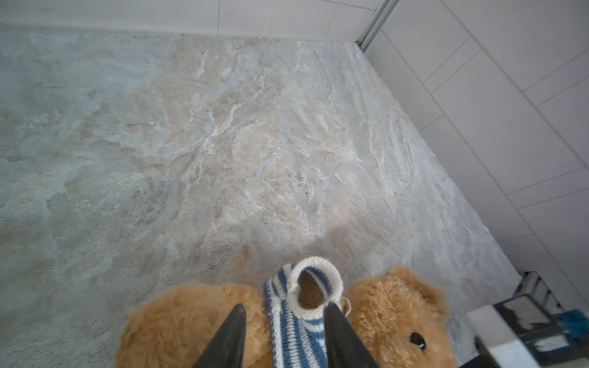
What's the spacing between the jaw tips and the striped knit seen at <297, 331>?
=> About 3.9 inches straight-line.
